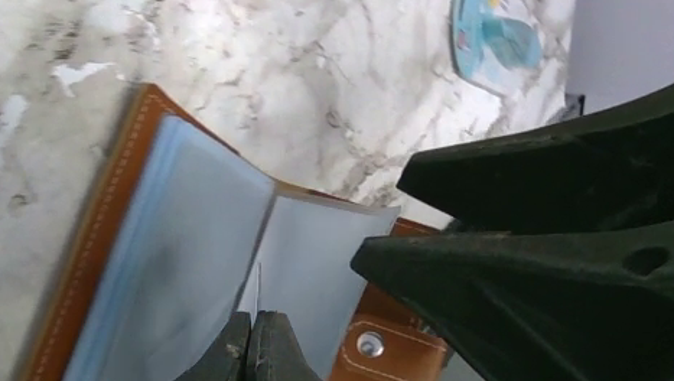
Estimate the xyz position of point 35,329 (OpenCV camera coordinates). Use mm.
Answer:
(-89, 41, 174)

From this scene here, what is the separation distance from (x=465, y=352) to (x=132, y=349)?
10.5 cm

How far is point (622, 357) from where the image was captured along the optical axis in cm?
16.3

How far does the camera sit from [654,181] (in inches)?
7.57

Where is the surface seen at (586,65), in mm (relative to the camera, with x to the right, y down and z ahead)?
(283, -140, 752)

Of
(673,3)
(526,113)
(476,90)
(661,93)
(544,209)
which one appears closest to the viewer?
(661,93)

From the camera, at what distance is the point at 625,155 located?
191mm

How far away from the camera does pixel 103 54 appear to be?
0.182 meters

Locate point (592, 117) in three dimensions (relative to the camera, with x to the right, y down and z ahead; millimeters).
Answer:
(76, -21, 197)

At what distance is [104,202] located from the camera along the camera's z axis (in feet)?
0.598

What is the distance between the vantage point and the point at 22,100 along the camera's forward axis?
0.529 ft

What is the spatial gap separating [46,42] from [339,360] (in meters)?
0.142

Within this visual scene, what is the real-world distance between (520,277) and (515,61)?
0.364 meters

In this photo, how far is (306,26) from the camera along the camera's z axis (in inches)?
10.65

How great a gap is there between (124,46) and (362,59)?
0.495ft

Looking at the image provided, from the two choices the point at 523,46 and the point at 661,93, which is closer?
the point at 661,93

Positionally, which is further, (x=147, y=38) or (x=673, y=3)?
(x=673, y=3)

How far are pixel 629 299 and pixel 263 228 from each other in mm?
133

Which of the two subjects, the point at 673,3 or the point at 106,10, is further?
the point at 673,3

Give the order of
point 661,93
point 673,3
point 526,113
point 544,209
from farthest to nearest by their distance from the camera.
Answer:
point 673,3
point 526,113
point 544,209
point 661,93

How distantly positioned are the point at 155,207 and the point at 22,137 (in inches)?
1.84

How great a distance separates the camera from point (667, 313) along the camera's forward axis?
0.150 m

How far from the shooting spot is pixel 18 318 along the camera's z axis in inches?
6.62
